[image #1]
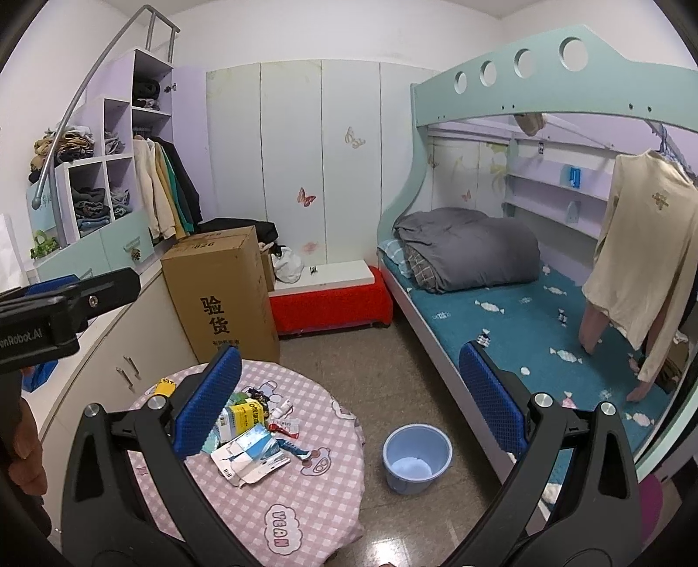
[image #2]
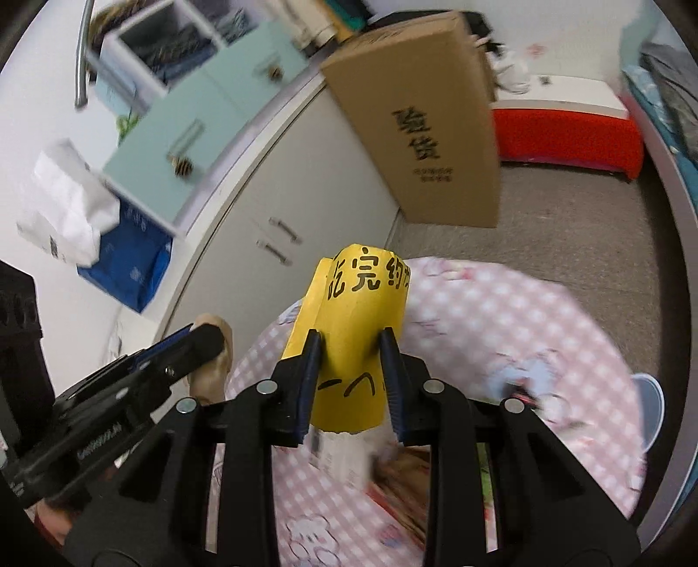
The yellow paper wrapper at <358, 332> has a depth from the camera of 0.1 m.
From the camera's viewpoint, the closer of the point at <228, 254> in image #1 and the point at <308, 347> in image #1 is the point at <228, 254> in image #1.
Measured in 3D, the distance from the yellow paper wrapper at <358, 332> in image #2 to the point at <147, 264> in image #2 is 0.7 m.
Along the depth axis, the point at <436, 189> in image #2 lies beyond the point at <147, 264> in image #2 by 0.4 m.
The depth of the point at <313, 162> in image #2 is 0.8 m.
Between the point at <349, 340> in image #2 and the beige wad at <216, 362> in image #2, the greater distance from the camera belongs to the beige wad at <216, 362> in image #2.
